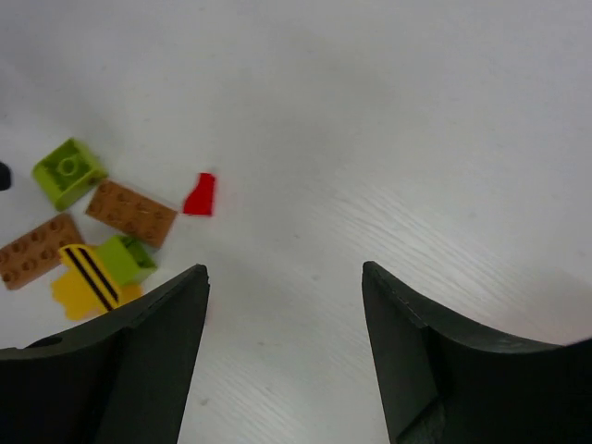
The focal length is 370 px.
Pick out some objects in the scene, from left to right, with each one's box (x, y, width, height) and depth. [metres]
1. brown toy brick: [0, 214, 83, 76]; 0.273 m
2. green toy block: [32, 139, 75, 72]; 0.266 m
3. brown toy brick: [86, 179, 91, 69]; 0.275 m
4. green toy block: [95, 235, 62, 51]; 0.250 m
5. red plastic piece: [182, 173, 34, 43]; 0.271 m

